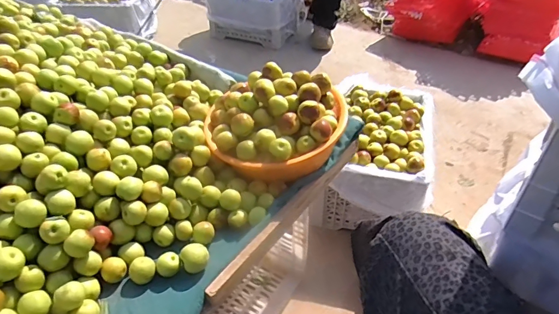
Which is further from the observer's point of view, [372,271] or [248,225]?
[248,225]

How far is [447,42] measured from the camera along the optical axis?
225.0cm

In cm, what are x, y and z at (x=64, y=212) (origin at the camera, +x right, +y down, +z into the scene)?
(-30.4, 7.8, 57.1)

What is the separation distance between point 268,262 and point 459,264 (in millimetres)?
604

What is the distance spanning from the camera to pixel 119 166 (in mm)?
641

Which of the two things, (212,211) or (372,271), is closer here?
(372,271)

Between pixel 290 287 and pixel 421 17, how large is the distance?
172.3 centimetres

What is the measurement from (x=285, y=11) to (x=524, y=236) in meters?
1.843

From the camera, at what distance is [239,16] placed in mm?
2131

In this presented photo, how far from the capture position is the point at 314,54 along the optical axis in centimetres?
235.9

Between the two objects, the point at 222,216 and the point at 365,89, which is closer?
the point at 222,216

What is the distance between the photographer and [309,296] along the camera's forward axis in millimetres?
991

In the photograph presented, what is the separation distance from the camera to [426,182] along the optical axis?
971 millimetres

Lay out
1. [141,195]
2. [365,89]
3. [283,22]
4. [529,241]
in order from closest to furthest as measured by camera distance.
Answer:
[529,241] < [141,195] < [365,89] < [283,22]

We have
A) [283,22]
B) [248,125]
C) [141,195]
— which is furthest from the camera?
[283,22]

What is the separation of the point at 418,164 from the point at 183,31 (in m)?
2.207

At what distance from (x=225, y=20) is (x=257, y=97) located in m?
1.620

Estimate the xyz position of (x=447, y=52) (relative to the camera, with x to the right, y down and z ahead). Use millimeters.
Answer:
(943, -585, 2257)

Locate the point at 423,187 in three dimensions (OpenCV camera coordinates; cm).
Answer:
(34.5, 7.3, 96.8)

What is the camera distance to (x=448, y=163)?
4.551 feet

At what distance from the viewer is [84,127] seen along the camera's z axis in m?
0.666

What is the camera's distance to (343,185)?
1024 millimetres

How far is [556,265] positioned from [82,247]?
631 mm
